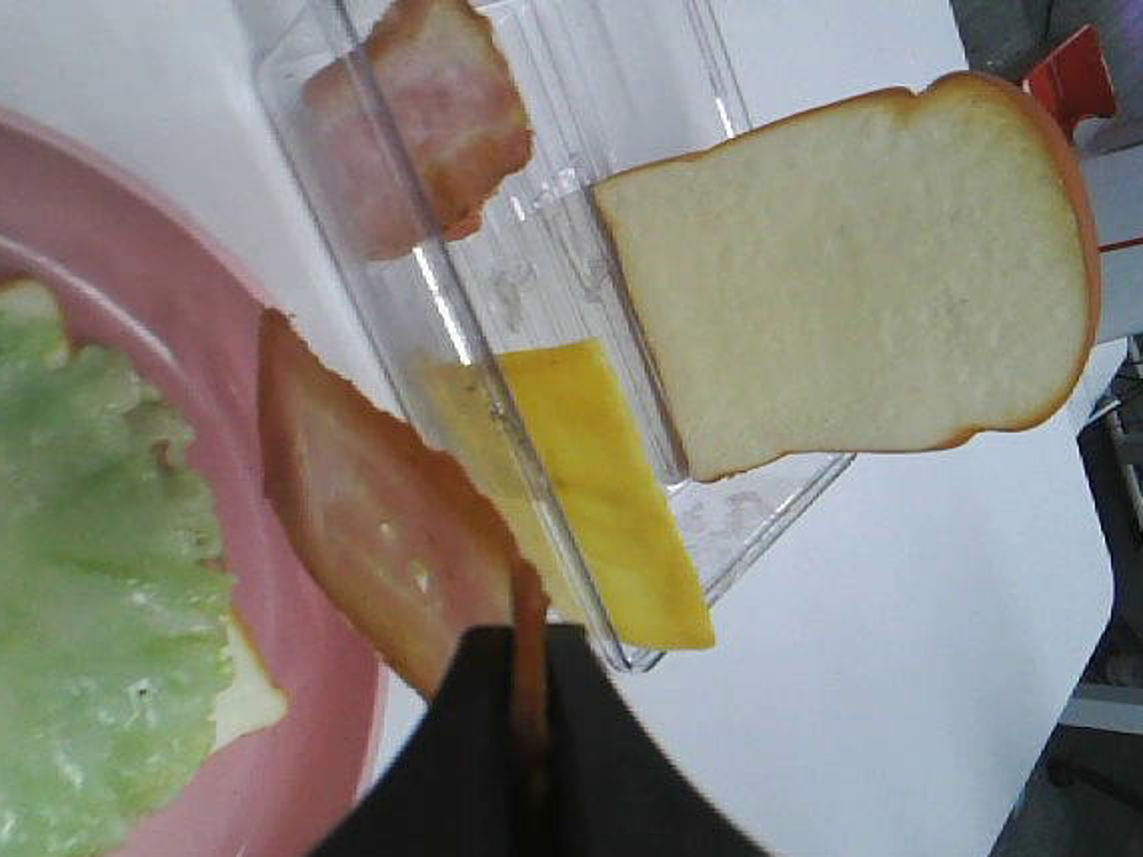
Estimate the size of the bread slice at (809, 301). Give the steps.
Physical size ≈ 13.3 cm
Edges: (650, 349), (1091, 218)
Size in the image = √((1091 − 650)² + (349 − 218)²) = 460 px
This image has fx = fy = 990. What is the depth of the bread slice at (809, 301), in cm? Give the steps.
Distance = focal length × physical size / size in the image = 990 × 13.3 / 460 = 28.6 cm
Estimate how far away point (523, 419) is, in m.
0.239
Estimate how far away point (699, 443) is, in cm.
33.7
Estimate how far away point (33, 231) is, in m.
0.202
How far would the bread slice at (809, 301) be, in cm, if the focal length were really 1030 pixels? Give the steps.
Distance = focal length × physical size / size in the image = 1030 × 13.3 / 460 = 29.8 cm
